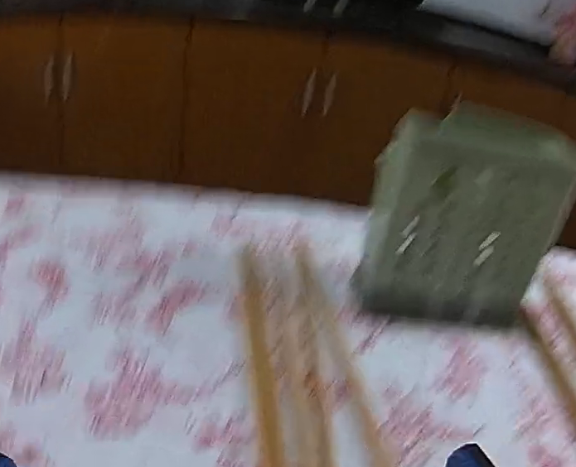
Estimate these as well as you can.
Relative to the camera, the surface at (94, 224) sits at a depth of 41.3 centimeters.
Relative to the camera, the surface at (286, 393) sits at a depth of 27.8 centimeters.
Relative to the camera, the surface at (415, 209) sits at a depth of 31.8 centimeters.
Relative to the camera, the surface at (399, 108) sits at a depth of 147.6 centimeters.
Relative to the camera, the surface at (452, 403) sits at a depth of 28.9 centimeters.
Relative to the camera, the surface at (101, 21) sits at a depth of 130.9 centimeters.
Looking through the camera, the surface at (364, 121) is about 149.3 centimeters away.
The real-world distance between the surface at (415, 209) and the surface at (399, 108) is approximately 123.9 centimeters.
